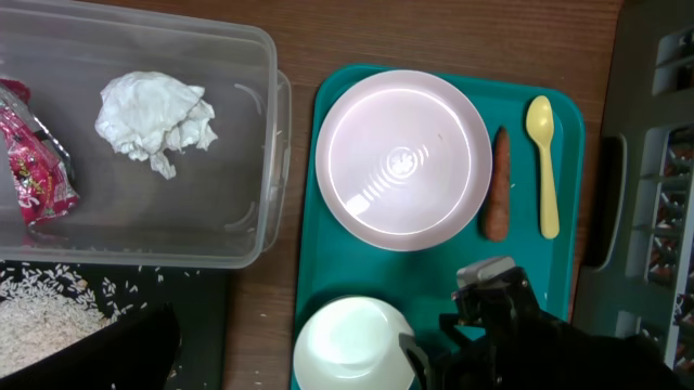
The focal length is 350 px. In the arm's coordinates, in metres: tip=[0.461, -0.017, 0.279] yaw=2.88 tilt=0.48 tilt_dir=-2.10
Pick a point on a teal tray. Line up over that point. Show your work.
Teal tray: at (345, 267)
Spot straight below the gripper: (310, 228)
Error right in the picture ~ 0.038 m
Error up in the picture ~ -0.043 m
Picture right, in the arm's axes = (cos(yaw), sin(yaw)) = (cos(2.88), sin(2.88)) = (-0.966, 0.259)
Picture up, in the arm's axes = (-sin(yaw), cos(yaw)) = (-0.259, -0.966)
Move = error right * picture right + error up * picture up = 0.038 * (-0.966, 0.259) + (-0.043) * (-0.259, -0.966) = (-0.026, 0.051) m
Goal = tip + move = (0.461, -0.017) + (-0.026, 0.051) = (0.435, 0.034) m
Length of the move = sqrt((-0.026)**2 + 0.051**2) = 0.057 m
Lined up before the move (within 0.02 m)? 0.057 >= 0.02, so no
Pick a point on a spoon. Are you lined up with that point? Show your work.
Spoon: at (538, 119)
Spot straight below the gripper: (310, 228)
Error right in the picture ~ 0.249 m
Error up in the picture ~ 0.121 m
Picture right, in the arm's axes = (cos(yaw), sin(yaw)) = (cos(2.88), sin(2.88)) = (-0.966, 0.259)
Picture up, in the arm's axes = (-sin(yaw), cos(yaw)) = (-0.259, -0.966)
Move = error right * picture right + error up * picture up = 0.249 * (-0.966, 0.259) + 0.121 * (-0.259, -0.966) = (-0.272, -0.052) m
Goal = tip + move = (0.461, -0.017) + (-0.272, -0.052) = (0.189, -0.069) m
Length of the move = sqrt((-0.272)**2 + (-0.052)**2) = 0.277 m
Lined up (within 0.02 m)? 0.277 >= 0.02, so no
